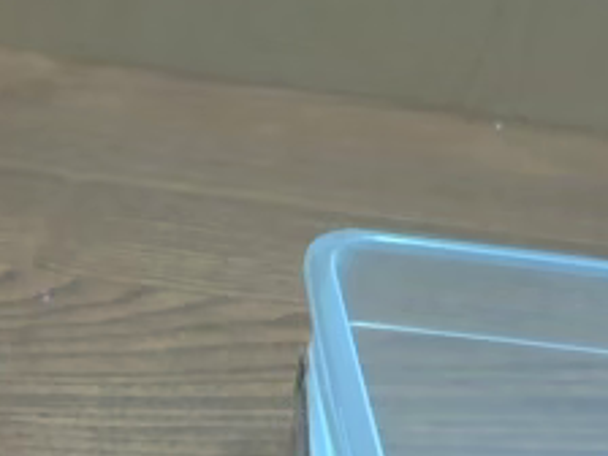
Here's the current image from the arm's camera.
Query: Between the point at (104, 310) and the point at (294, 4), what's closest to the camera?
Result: The point at (104, 310).
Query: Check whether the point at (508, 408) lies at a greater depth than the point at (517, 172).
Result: No.
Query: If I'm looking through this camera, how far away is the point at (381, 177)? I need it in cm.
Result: About 54.2 cm.
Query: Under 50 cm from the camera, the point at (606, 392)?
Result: Yes.
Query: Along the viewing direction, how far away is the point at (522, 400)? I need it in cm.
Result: About 35.4 cm.
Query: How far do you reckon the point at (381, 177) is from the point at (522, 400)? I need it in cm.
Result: About 21.4 cm.
